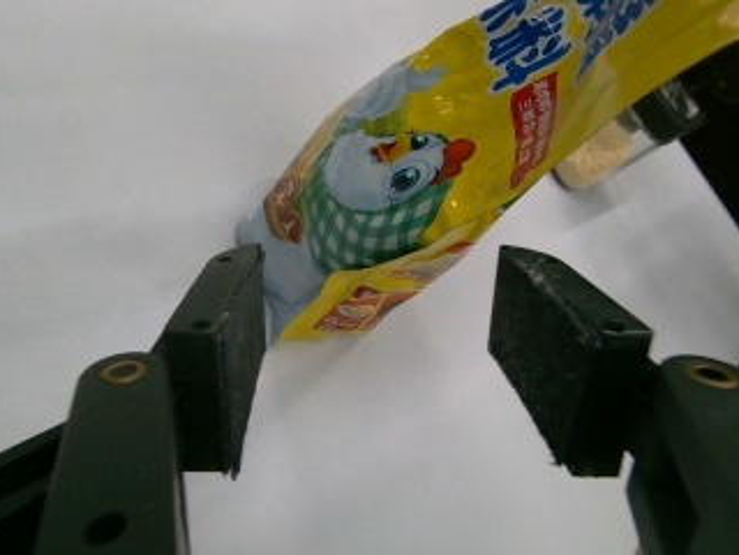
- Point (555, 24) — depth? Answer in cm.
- 13.8 cm or so.
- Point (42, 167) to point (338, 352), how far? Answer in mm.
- Around 130 mm, point to point.
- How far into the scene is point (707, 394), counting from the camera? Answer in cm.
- That's 6.9 cm.
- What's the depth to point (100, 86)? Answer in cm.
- Roughly 19.2 cm.
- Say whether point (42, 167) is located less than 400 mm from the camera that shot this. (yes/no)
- Yes.
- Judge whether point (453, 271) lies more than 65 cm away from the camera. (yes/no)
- No.
